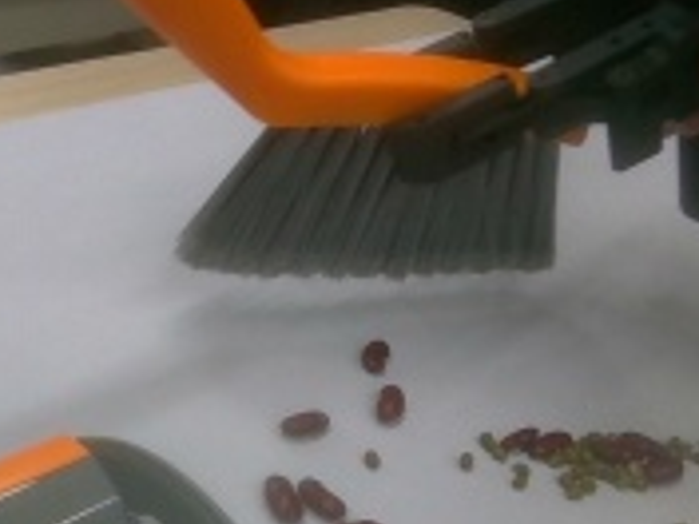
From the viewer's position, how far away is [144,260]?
321mm

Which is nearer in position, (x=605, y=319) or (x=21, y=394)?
(x=21, y=394)

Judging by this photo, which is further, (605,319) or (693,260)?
(693,260)

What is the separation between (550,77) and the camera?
261mm

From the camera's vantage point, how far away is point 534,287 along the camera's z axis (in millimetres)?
353

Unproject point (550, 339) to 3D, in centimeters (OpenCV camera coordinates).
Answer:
(7.2, 2.9, 32.4)

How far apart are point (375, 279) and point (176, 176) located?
0.348ft

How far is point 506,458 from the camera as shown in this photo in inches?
10.32

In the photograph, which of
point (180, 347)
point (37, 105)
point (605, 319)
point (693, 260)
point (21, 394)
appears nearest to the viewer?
point (21, 394)

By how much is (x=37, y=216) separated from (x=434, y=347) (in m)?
0.163

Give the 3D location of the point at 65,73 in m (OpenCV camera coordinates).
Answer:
(-0.170, -0.113, 0.510)

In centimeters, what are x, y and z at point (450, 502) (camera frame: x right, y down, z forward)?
(2.8, 6.8, 24.4)

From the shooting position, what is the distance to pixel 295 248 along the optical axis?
29.1cm

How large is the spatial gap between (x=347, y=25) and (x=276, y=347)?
42.4 cm

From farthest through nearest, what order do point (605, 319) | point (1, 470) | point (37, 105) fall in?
point (37, 105) > point (605, 319) > point (1, 470)

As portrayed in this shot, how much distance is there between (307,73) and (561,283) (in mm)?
158

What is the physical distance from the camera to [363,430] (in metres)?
0.263

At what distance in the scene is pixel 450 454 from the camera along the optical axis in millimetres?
261

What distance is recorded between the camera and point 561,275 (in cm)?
36.5

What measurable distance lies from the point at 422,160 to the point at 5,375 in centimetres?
14.3

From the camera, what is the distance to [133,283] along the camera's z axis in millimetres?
306

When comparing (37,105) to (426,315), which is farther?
(37,105)

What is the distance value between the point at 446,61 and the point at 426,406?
0.107 meters
